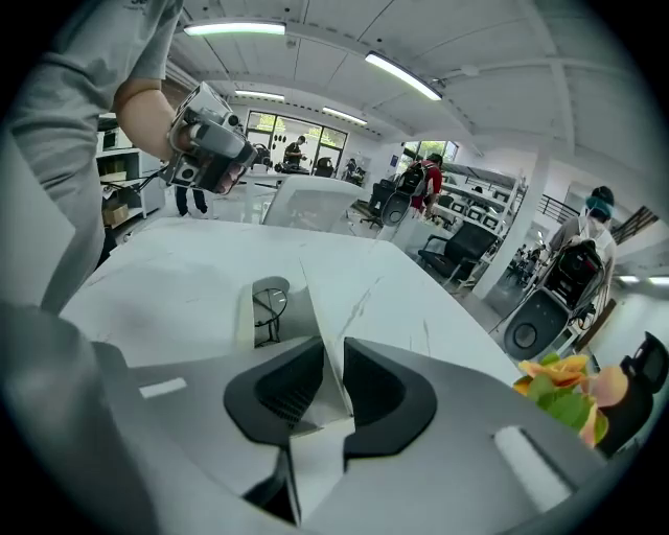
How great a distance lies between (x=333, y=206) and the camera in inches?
23.63

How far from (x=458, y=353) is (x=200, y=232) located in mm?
530

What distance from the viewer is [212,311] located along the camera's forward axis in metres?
0.153

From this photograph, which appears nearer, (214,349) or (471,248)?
(214,349)

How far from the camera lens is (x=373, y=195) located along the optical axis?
11.185 feet

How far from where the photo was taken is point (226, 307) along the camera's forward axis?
0.165 meters

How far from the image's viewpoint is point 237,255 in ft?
0.823

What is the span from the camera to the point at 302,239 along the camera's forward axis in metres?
0.365

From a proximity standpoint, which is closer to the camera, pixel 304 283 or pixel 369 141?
pixel 304 283

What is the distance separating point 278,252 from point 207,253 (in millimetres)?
130

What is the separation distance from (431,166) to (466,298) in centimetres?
193.2

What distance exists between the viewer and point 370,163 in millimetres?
5283

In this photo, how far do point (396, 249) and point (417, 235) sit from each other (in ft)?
6.227

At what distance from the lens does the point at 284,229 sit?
38.6cm

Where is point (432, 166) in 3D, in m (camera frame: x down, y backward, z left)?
(-1.090, -1.472, -1.105)

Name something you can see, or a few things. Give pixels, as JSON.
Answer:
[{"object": "thin raised lid", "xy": [318, 313]}]

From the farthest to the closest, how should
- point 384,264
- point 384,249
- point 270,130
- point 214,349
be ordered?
point 270,130
point 384,249
point 384,264
point 214,349

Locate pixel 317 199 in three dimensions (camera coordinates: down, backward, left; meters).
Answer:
(-0.202, -0.483, 0.059)
